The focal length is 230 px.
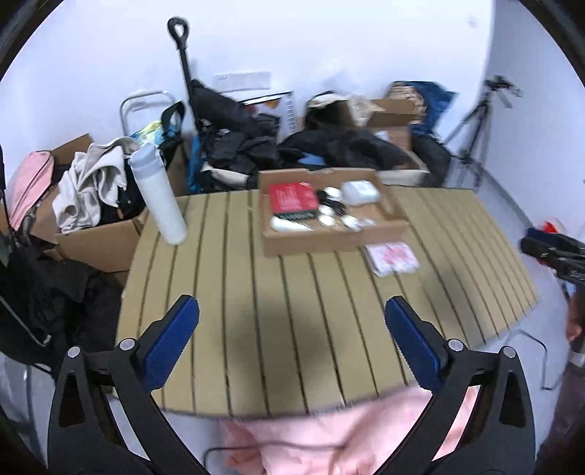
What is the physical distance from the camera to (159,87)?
27.58 inches

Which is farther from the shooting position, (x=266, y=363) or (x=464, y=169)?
(x=464, y=169)

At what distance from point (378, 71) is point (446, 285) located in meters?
0.96

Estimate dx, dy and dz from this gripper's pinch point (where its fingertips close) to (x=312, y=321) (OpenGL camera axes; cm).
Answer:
(3.8, -11.8, -23.7)

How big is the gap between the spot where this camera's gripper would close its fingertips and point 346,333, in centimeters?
27.9

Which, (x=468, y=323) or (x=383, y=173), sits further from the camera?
(x=383, y=173)

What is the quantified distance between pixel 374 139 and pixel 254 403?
2.223ft

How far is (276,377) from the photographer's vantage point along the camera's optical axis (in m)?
0.30

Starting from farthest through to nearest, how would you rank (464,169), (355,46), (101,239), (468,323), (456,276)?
(464,169) → (355,46) → (101,239) → (456,276) → (468,323)

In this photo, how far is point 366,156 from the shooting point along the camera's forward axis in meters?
0.62

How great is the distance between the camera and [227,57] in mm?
698

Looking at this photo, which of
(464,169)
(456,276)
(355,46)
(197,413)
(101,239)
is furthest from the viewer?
(464,169)

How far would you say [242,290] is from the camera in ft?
1.32

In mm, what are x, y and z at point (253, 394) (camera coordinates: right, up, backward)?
(-57, -251, -280)

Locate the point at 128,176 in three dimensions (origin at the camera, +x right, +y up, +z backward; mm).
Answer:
(-470, 164, -517)

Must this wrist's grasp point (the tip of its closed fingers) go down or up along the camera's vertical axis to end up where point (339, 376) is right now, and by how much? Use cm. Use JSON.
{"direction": "down", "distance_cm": 19.5}

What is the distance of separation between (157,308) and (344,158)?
0.61m

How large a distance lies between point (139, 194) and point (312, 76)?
831 mm

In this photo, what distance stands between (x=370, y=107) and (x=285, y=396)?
3.344ft

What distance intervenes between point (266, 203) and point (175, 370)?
424 millimetres

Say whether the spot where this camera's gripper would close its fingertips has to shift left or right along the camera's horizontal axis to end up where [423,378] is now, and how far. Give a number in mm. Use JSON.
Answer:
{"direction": "right", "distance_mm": 51}

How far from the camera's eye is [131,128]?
785 mm

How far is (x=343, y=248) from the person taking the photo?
466 mm

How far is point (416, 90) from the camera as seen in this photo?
30.88 inches

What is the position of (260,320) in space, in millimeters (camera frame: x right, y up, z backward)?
(-52, -151, -367)

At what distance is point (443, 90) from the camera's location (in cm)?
74.5

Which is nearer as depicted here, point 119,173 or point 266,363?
point 266,363
